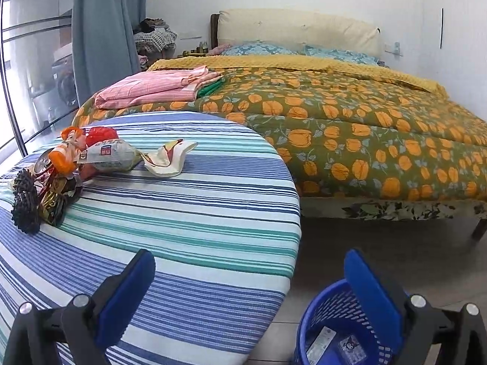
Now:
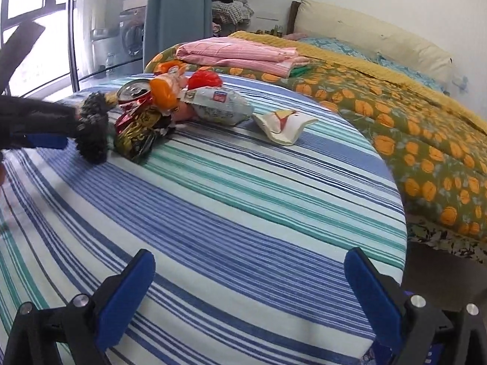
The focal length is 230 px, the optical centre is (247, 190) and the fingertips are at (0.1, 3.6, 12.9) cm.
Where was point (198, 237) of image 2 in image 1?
[91, 280]
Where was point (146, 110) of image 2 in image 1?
[55, 177]
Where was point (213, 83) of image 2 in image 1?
[103, 138]
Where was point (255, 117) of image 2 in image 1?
[145, 157]
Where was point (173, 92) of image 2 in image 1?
[66, 160]
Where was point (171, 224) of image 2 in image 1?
[75, 272]
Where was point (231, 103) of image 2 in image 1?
[116, 153]
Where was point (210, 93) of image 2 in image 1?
[98, 149]
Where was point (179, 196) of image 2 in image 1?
[81, 247]
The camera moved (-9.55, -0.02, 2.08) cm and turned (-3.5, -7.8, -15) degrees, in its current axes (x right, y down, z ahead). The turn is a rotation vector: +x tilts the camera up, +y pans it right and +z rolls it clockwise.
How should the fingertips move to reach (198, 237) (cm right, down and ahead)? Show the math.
In image 1: (91, 280)
Lens distortion: too large to triangulate
Depth ~ 16.1 cm
Right of the camera = (x - centre x) * depth / focal length = (198 - 247) * 16.1 / 230 = -3.4 cm
Down from the camera = (y - centre y) * depth / focal length = (237 - 190) * 16.1 / 230 = 3.3 cm
Offset = (right, down, depth) - fingertips = (-3.4, 3.3, 16.1) - (0.1, 3.6, 12.9) = (-3.5, -0.3, 3.2) cm
If I closed now, would that point be between the fingertips? no
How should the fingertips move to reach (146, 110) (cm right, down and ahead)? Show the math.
In image 1: (55, 177)
Lens distortion: too large to triangulate
Depth ~ 24.4 cm
Right of the camera ~ -12.1 cm
Down from the camera ~ -9.6 cm
Offset = (right, down, depth) - fingertips = (-12.1, -9.6, 24.4) - (0.1, 3.6, 12.9) = (-12.2, -13.2, 11.5) cm
If I closed now, would that point be between the fingertips? no
